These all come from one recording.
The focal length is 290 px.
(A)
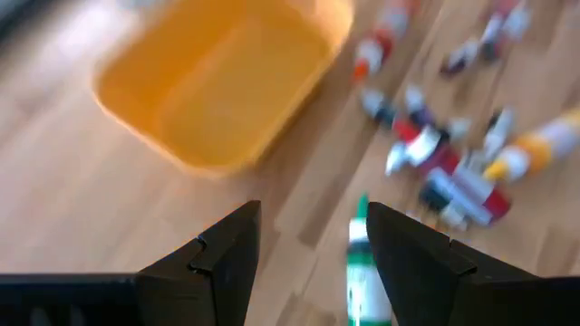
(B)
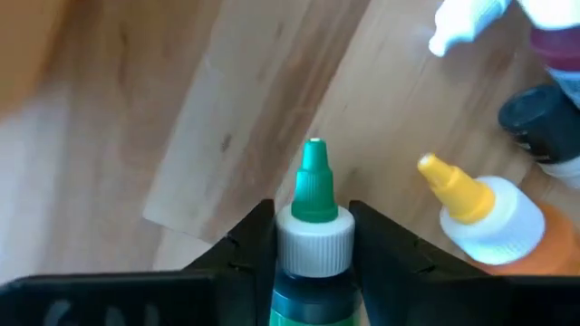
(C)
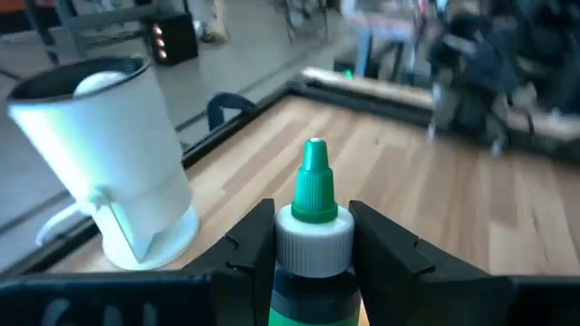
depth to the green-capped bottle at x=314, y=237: 84 millimeters.
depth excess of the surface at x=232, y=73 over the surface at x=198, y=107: 586 millimeters.
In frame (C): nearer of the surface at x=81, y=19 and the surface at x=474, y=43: The surface at x=474, y=43.
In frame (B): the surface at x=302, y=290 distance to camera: 89 millimeters.
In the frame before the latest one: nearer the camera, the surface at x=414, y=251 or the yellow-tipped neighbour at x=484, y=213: The surface at x=414, y=251.
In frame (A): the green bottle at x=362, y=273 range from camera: 240 millimeters.
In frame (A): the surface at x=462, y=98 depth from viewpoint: 315 millimeters.
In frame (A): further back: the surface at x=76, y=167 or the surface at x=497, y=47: The surface at x=497, y=47.
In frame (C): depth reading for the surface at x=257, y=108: 579 millimeters.
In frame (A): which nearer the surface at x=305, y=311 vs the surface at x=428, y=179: The surface at x=305, y=311.
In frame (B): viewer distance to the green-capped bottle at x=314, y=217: 90 millimeters.
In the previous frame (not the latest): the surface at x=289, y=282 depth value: 92 millimeters.
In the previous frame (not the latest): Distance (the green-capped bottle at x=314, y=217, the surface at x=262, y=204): 20 millimeters.
